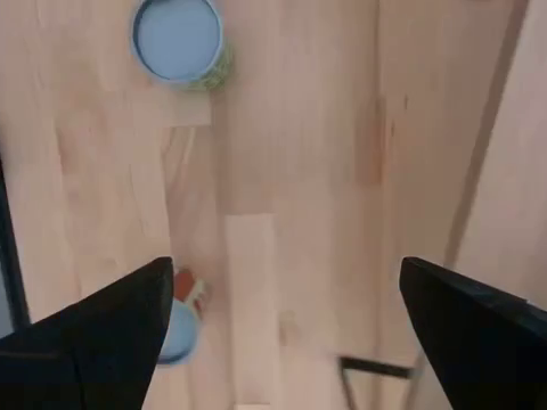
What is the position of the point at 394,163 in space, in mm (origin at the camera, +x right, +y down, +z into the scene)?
(100, -34, 311)

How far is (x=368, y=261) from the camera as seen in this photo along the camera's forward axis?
0.327m

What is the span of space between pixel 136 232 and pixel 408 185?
0.789ft

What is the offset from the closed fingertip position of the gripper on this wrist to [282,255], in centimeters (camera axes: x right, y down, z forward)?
(0.1, 2.6, 21.9)

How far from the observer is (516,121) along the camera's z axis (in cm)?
16.1

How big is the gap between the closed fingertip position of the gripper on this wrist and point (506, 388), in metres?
0.056

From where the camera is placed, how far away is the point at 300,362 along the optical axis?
0.347 m

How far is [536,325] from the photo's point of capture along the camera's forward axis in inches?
2.65

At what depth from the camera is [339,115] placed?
0.305 metres

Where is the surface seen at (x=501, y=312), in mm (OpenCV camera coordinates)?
(44, 21, 72)

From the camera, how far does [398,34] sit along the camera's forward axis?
29.3 cm

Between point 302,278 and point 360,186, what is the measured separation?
0.314 feet

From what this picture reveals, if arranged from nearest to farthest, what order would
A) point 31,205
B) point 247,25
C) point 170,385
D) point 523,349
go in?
1. point 523,349
2. point 247,25
3. point 31,205
4. point 170,385

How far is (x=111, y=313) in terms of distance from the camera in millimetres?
69

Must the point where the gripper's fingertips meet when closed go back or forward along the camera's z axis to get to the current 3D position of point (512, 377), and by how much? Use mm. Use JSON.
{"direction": "back", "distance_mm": 40}

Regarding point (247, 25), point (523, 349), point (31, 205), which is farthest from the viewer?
point (31, 205)

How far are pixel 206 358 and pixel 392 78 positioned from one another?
0.298m

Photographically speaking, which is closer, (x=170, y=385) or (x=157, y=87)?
(x=157, y=87)

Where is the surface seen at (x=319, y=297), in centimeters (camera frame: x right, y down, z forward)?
(4.1, 8.4, 33.4)

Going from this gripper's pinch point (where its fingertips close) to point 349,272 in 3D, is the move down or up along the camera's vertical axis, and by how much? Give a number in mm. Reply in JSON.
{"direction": "down", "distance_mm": 41}

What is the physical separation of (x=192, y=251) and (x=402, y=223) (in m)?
0.185

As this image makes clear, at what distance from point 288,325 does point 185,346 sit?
0.325 ft

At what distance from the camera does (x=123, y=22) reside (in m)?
0.297

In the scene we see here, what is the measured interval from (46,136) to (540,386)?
1.188 ft

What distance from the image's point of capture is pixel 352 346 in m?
0.342

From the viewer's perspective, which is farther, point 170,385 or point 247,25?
point 170,385

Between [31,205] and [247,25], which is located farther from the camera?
[31,205]
